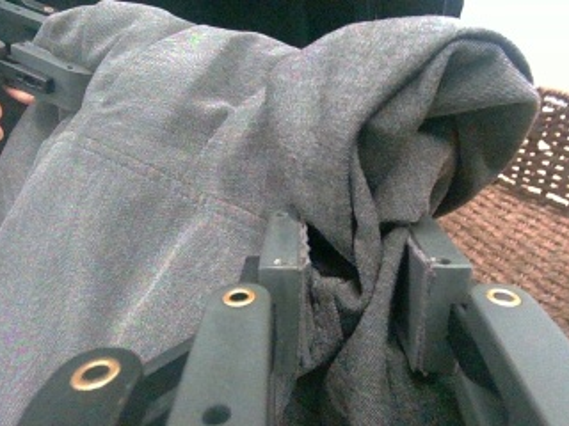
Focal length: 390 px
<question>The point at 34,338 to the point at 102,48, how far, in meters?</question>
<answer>Somewhere around 0.146 m.</answer>
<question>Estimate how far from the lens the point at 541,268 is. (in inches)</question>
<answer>Close to 13.1 in.</answer>
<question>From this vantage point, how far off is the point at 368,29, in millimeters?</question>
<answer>Estimated at 90 mm.</answer>
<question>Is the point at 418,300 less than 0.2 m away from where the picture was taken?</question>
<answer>Yes</answer>
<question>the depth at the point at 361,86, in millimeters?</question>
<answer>Somewhere near 83 mm.</answer>
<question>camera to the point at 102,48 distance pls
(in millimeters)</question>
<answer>The depth is 208 mm.</answer>
